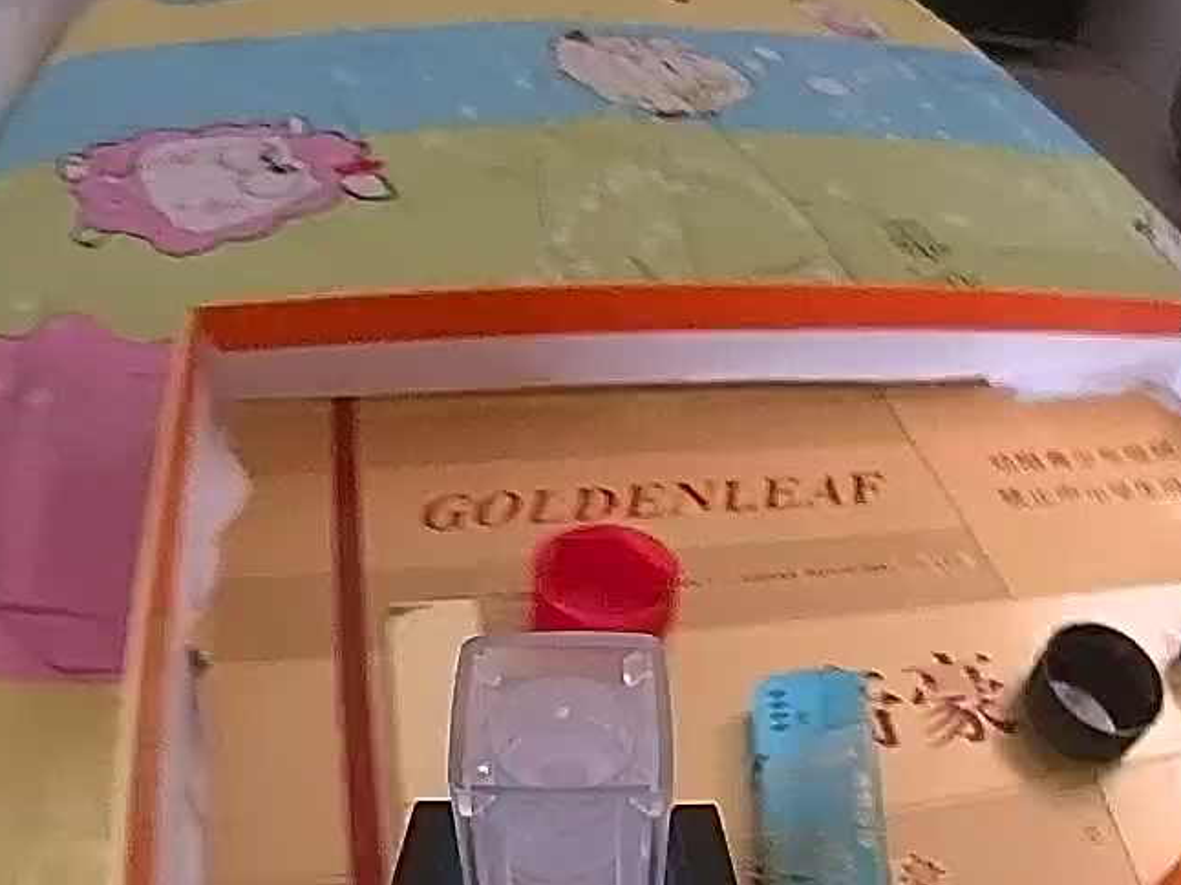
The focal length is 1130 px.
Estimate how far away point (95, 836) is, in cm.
19.5
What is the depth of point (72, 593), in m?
0.236
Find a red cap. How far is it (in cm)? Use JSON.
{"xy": [598, 573], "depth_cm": 23.5}
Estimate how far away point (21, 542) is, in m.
0.246
